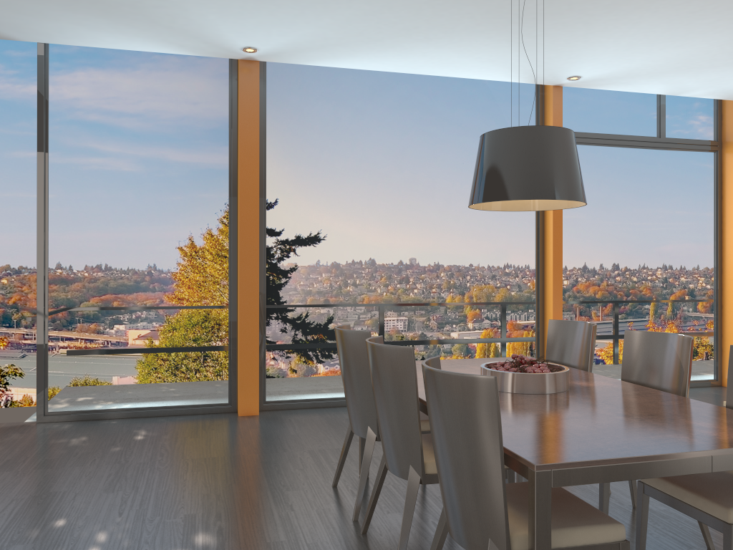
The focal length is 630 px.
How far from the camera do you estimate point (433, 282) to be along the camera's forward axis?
6.26m

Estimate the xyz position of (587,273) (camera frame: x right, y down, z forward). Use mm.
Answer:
(2330, 40, 6696)

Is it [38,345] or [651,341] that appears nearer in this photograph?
[651,341]

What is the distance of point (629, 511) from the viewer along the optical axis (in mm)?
3383

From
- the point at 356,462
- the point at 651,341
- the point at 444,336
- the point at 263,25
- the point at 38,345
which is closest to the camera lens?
the point at 651,341

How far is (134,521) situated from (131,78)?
386cm

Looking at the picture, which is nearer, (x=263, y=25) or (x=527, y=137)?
(x=527, y=137)

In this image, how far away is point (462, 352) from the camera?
6.34m

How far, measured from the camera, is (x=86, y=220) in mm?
5463

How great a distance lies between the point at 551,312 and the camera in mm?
6399

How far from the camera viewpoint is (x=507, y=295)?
647cm

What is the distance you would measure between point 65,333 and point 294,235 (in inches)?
84.4

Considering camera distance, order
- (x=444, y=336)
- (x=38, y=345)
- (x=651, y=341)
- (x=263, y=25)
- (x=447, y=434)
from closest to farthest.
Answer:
1. (x=447, y=434)
2. (x=651, y=341)
3. (x=263, y=25)
4. (x=38, y=345)
5. (x=444, y=336)

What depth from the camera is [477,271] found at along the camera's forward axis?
6.38 m

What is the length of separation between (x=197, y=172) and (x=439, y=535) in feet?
13.9

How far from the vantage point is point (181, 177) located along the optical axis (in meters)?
5.66

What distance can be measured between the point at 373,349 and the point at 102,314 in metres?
3.57

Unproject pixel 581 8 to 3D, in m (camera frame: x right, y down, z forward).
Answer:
(1.53, -1.85, 4.52)

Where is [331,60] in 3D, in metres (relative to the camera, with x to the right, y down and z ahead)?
(-0.31, -1.85, 5.63)

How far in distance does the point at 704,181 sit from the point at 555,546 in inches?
248

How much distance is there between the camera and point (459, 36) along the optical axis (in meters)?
5.04

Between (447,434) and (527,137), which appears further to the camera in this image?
(527,137)

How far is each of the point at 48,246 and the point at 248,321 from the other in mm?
1792
